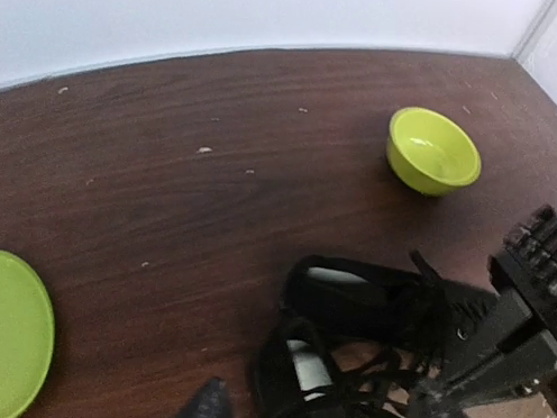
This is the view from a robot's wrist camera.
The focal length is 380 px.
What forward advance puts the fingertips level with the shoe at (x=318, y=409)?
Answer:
8.4 centimetres from the fingertips.
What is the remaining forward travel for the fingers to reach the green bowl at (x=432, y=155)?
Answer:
37.5 centimetres.
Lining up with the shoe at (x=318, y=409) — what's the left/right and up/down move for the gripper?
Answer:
Translate 0.1 centimetres to the left and 12.9 centimetres down.
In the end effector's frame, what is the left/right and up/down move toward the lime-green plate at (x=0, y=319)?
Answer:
The sideways and vertical offset from the gripper's axis to the lime-green plate at (x=0, y=319) is 26.5 centimetres to the left and 9.7 centimetres down.
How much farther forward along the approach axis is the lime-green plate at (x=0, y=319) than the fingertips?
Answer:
The lime-green plate at (x=0, y=319) is 10.2 centimetres ahead.
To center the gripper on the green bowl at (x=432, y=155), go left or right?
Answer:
Right, as far as I can tell.
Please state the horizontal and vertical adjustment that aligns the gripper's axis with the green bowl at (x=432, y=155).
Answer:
The in-plane displacement from the gripper axis to the green bowl at (x=432, y=155) amounts to 14.0 centimetres to the right and 4.8 centimetres down.
